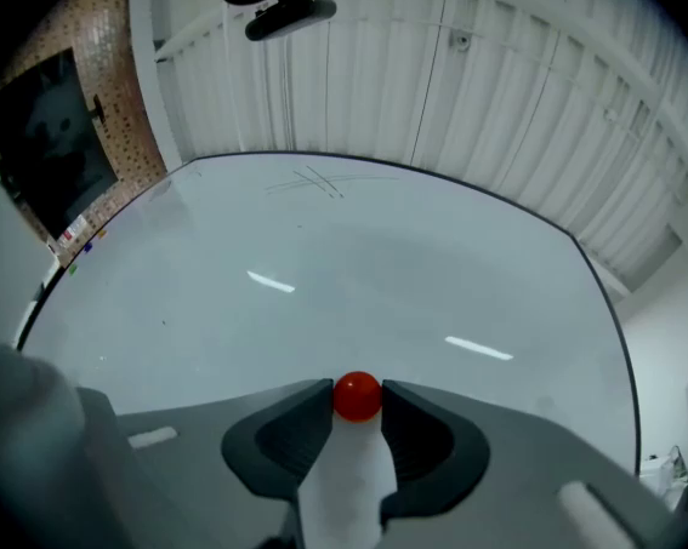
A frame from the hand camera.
Distance between point <506, 279> and point <495, 189> please
Give it in centimetres. Number only.
163.9
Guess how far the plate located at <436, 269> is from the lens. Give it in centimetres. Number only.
Not in view.
What distance is the whiteboard located at <331, 270> from the camera at, in centimetres? Number only.
16.6
